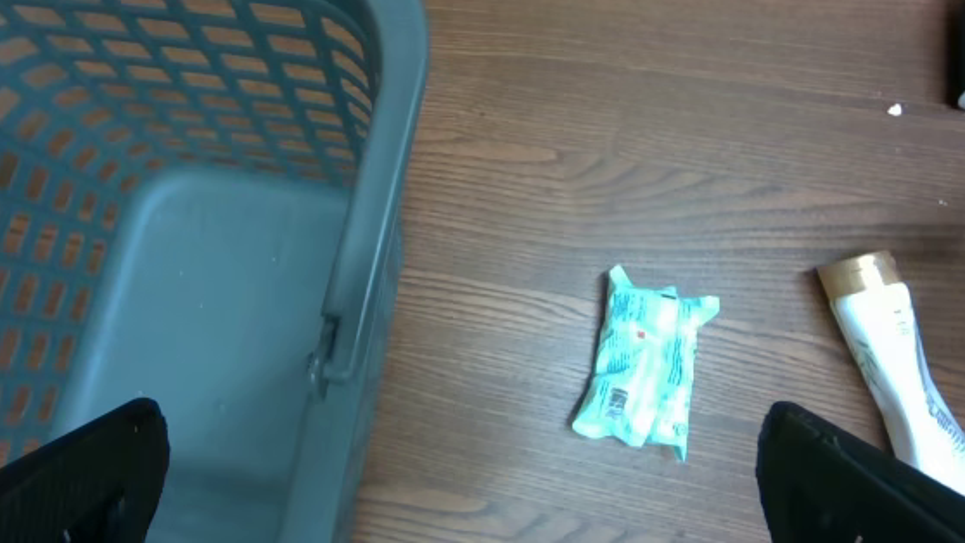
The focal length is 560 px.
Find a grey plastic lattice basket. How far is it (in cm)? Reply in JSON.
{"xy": [163, 70], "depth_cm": 32.0}
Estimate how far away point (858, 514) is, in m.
0.07
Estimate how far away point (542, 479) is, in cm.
41.7
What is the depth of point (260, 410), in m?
0.42
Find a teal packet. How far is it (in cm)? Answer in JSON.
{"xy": [635, 407], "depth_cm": 39.8}
